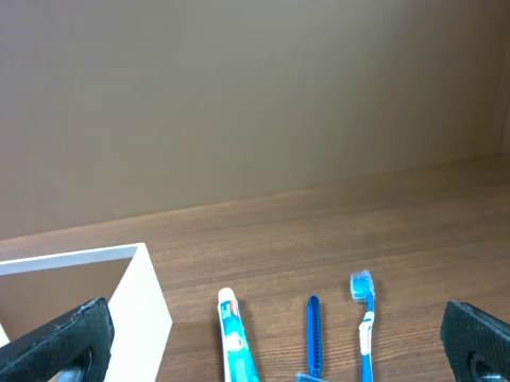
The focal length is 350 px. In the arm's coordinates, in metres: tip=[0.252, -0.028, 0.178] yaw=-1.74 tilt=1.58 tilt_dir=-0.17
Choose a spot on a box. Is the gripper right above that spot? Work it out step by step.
Box: pixel (35, 287)
Where the gripper would land: below the image
Gap right in the image ≈ -0.255 m
Gap up in the image ≈ 0.184 m
Image right, in the arm's axes = (cos(yaw), sin(yaw)) = (cos(-1.74), sin(-1.74)) = (-0.168, -0.986)
Image up, in the arm's axes = (-sin(yaw), cos(yaw)) = (0.986, -0.168)
Move = gap right × image right + gap up × image up = -0.255 × (-0.168, -0.986) + 0.184 × (0.986, -0.168) = (0.224, 0.221) m
New position = tip + move = (0.252, -0.028) + (0.224, 0.221) = (0.476, 0.193) m
Distance to move = √(0.224² + 0.221²) = 0.315 m
Lined up (within 0.02 m)? 0.315 ≥ 0.02, so no
